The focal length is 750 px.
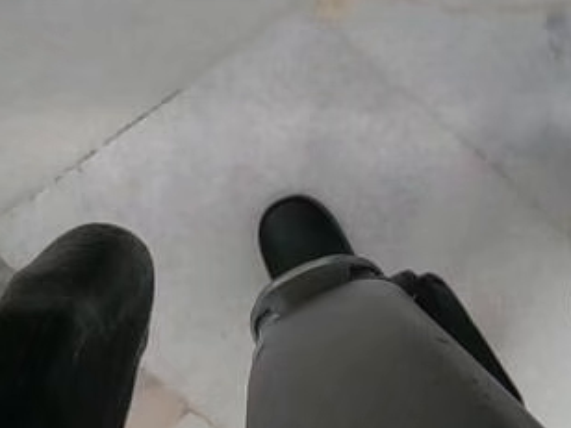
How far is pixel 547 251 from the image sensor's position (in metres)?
0.594

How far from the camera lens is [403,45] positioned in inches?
22.90

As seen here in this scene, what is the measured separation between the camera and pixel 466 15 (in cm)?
57.8

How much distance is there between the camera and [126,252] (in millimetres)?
97

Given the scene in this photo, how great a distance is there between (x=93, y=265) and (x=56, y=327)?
0.049 ft

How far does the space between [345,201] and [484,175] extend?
0.367 ft

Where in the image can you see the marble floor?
(86,52)

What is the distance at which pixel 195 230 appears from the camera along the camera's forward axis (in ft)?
1.968

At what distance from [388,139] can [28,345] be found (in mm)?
535

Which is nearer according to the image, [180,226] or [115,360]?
[115,360]

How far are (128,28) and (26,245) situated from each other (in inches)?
7.45

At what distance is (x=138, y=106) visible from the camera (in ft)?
1.941

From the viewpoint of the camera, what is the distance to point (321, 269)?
0.316m

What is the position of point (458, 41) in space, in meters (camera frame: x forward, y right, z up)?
(0.580, 0.135, 0.133)

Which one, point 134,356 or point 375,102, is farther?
point 375,102

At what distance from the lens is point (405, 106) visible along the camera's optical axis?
1.924 ft

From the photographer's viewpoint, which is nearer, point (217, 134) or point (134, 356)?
point (134, 356)

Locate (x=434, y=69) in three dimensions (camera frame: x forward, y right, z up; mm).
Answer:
(583, 117, 112)
